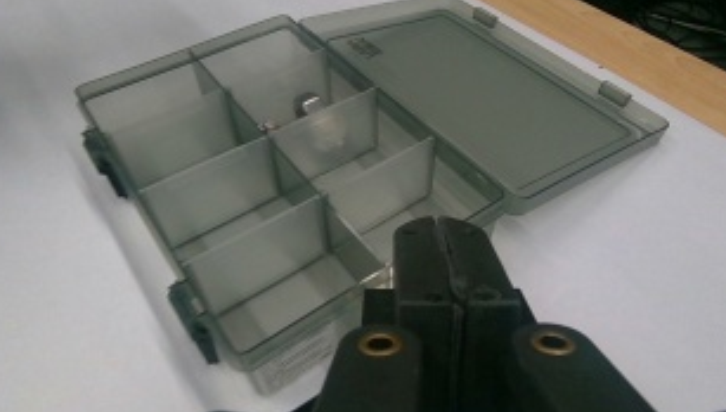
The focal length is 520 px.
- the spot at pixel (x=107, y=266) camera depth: 0.26 meters.
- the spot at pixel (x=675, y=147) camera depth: 0.30 meters.
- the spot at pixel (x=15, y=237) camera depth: 0.27 meters.
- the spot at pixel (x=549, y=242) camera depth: 0.26 meters.
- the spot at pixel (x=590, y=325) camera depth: 0.22 meters.
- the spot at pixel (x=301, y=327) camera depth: 0.19 meters.
